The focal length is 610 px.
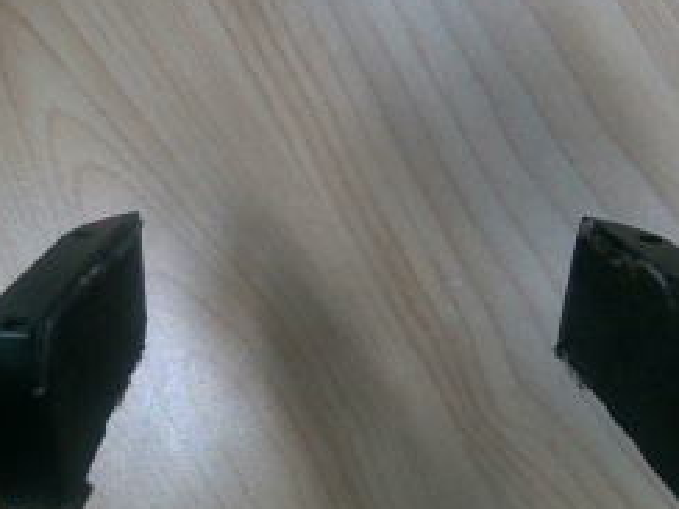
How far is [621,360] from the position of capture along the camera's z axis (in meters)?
0.090

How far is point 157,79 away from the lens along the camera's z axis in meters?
0.140

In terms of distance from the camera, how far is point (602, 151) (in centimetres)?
14.8

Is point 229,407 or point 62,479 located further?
point 229,407

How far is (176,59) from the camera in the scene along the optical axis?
0.140m

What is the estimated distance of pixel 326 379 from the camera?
143 millimetres

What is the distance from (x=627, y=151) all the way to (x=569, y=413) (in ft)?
0.208

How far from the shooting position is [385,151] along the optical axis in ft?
0.473

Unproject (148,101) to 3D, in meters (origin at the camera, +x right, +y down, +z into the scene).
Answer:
(-0.046, -0.037, 0.140)

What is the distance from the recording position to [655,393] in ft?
0.275

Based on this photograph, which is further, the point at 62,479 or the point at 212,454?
the point at 212,454

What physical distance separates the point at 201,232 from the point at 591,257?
0.277 ft

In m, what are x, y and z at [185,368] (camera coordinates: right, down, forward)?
(-0.036, 0.027, 0.141)

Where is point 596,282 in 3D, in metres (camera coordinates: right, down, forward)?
(0.039, 0.004, 0.095)

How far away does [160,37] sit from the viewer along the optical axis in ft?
0.460

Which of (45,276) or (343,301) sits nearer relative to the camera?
(45,276)

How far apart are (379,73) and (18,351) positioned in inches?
4.23

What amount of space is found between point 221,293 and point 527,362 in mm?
74

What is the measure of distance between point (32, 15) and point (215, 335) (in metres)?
0.089

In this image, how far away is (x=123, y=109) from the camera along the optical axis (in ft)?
0.458

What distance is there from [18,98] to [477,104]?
0.110 metres
